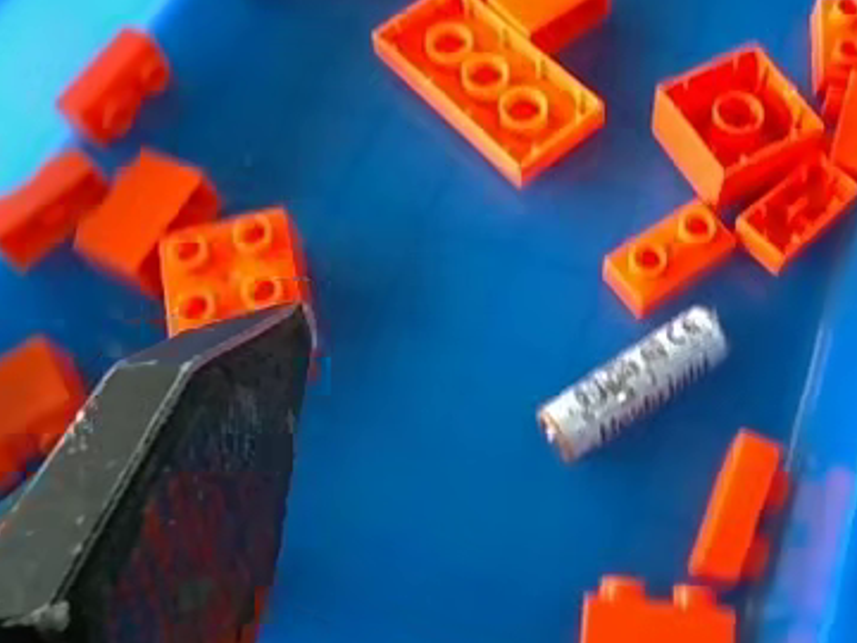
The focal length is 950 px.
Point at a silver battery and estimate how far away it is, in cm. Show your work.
Location: (651, 370)
Opposite edges: (551, 439), (720, 324)
Apparent size = sqrt((720 - 551)^2 + (439 - 324)^2) = 204 px
True size: about 4.5 cm
Distance = focal length * true size / apparent size = 950 * 4.5 / 204 = 21.0 cm
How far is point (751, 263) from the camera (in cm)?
22.8
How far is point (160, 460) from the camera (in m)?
0.065
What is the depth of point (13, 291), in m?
0.228
